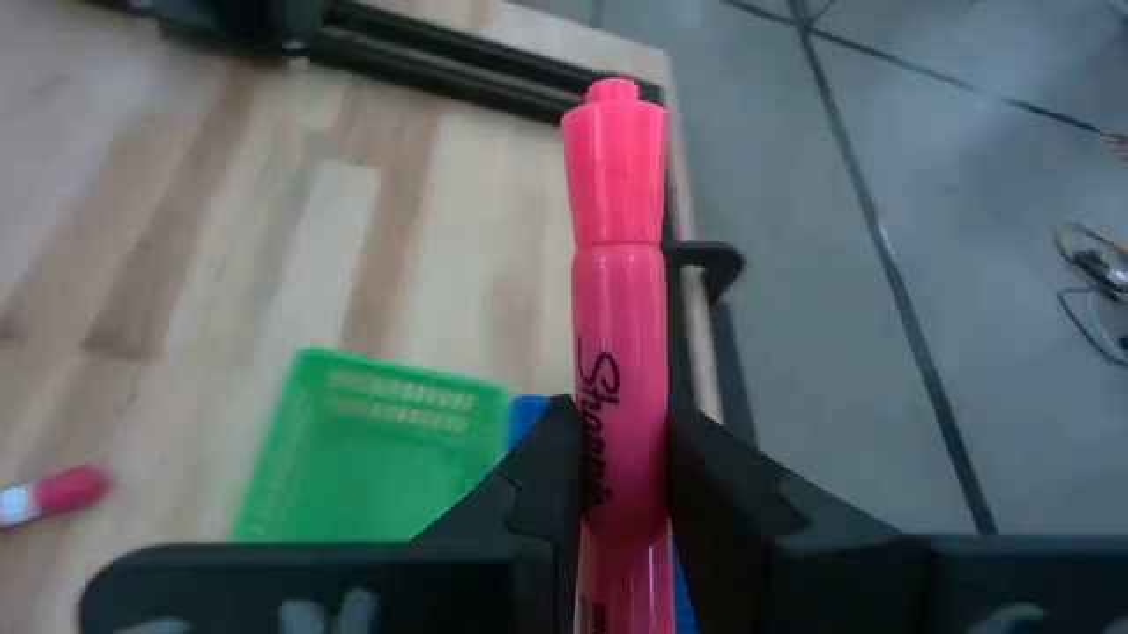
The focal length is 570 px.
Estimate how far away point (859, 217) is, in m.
2.012
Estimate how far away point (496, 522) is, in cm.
6.2
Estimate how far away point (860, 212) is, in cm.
202.8
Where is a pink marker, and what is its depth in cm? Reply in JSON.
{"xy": [617, 125], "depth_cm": 9.4}
